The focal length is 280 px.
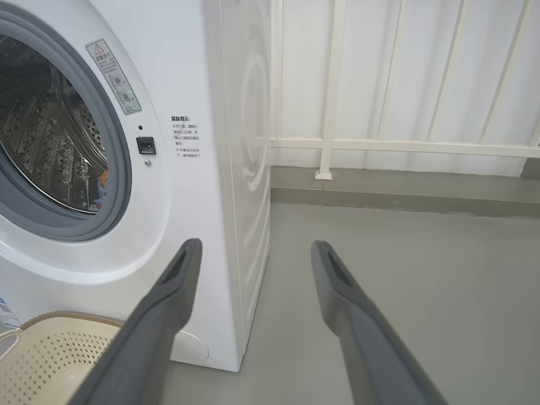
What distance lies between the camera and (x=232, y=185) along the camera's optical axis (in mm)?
366

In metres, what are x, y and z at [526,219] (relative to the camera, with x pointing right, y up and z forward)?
(0.896, -0.058, 0.995)

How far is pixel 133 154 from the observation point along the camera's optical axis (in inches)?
13.16

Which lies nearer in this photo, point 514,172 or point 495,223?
point 495,223

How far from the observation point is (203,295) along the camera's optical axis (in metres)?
0.411

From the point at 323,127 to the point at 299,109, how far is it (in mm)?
122

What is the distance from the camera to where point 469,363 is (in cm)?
54.1

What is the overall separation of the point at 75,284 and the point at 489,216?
1.250m

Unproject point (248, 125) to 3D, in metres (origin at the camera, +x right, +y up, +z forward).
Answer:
(-0.033, 0.123, 0.437)

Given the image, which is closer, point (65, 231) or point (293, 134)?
point (65, 231)

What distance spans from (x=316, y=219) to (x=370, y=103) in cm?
48.1

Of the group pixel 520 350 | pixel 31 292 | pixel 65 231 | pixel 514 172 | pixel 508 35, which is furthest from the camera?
pixel 514 172

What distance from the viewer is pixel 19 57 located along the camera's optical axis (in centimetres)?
43.7

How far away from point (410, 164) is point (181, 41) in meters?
1.182

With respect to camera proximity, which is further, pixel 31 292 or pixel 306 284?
pixel 306 284

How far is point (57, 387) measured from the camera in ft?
1.586

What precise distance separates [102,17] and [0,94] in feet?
1.142

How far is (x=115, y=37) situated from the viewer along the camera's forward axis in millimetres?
266

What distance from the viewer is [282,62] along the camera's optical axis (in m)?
1.000

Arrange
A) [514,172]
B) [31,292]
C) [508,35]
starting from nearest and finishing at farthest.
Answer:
[31,292]
[508,35]
[514,172]

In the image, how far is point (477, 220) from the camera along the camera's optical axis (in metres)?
0.992

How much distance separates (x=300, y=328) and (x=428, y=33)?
101.4cm

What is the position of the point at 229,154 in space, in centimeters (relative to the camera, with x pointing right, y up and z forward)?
(-5.1, 6.1, 34.6)
